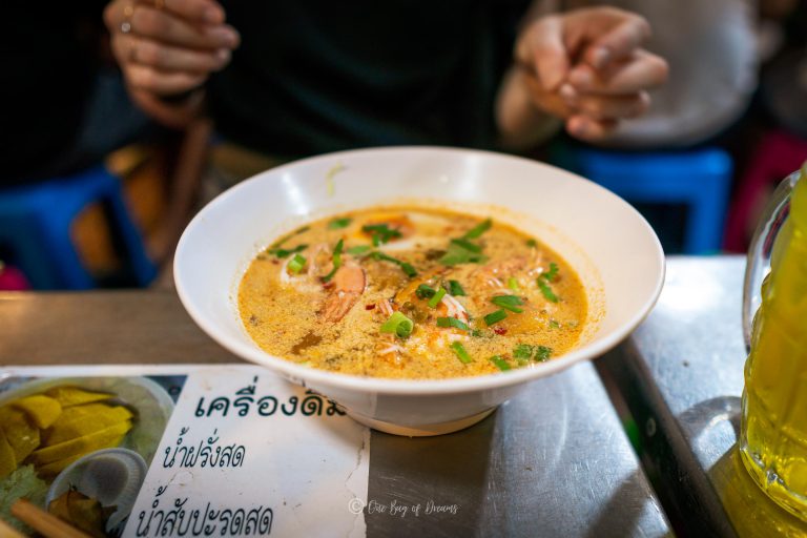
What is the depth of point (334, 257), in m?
0.343
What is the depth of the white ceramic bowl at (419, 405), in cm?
32.3
